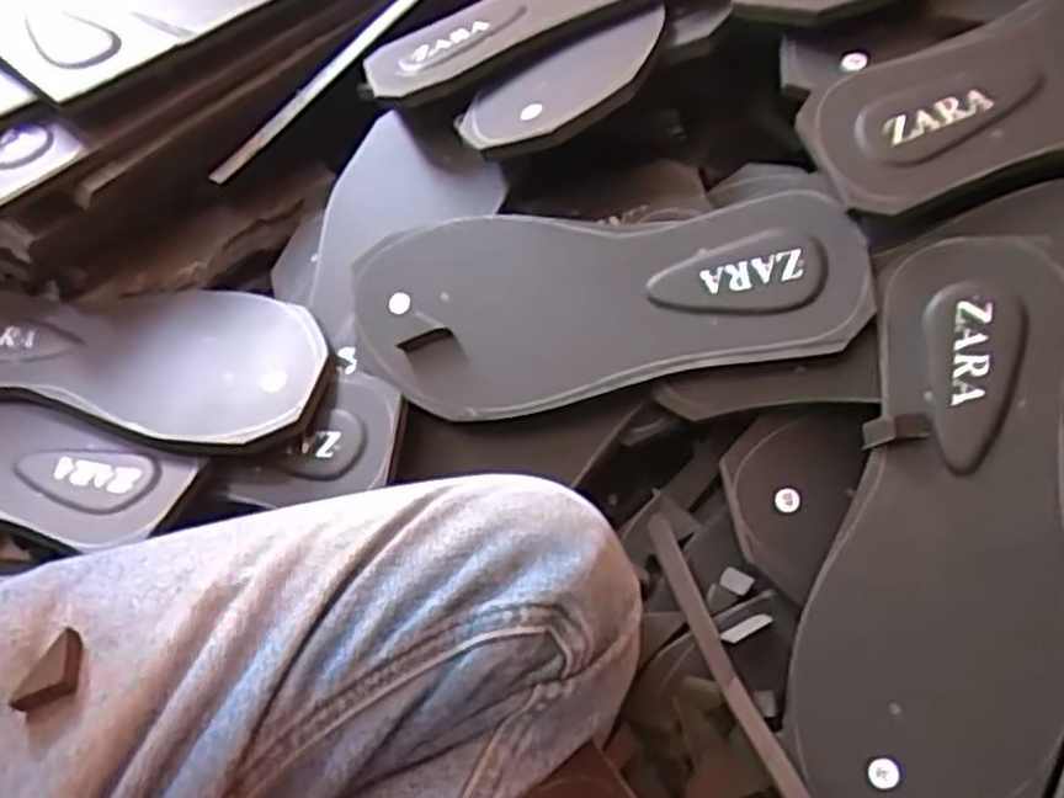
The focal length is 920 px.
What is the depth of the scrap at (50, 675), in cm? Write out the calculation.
Endpoints: (78, 633), (15, 710)
Real size: about 3.4 cm
Apparent size = sqrt((78 - 15)^2 + (710 - 633)^2) = 99 px
Depth = focal length * real size / apparent size = 920 * 3.4 / 99 = 31.6 cm
